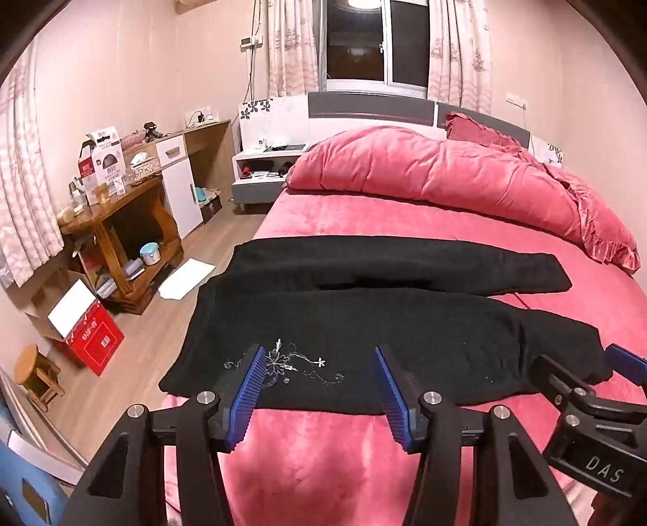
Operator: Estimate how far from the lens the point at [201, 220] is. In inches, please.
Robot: Close to 62.6 in.
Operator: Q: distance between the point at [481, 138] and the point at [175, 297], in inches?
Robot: They're about 89.3 in apart.
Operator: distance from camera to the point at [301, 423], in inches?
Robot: 10.3 in.
